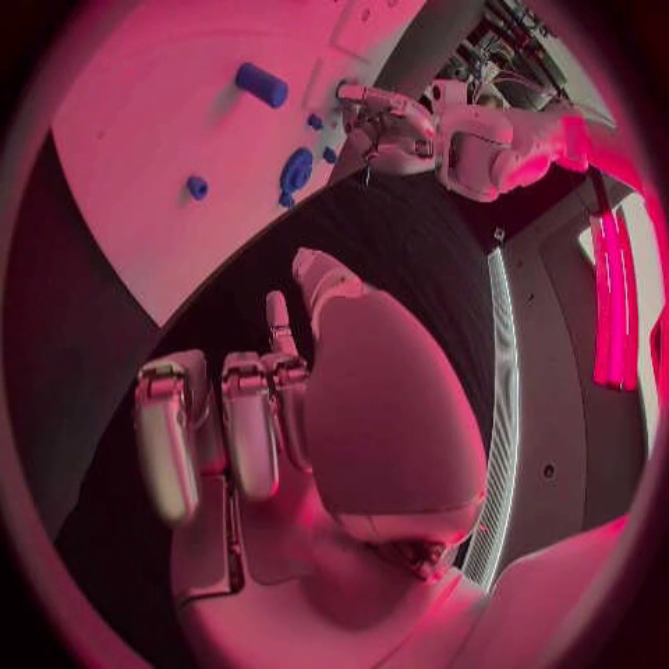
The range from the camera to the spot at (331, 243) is 32 inches.
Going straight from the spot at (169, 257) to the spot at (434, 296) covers 50 inches.
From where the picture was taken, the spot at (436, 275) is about 47 inches away.
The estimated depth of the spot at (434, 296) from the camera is 43 inches.
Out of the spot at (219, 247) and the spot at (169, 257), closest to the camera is the spot at (169, 257).
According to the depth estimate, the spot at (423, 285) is 42 inches from the camera.
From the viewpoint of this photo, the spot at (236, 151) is 5 inches away.
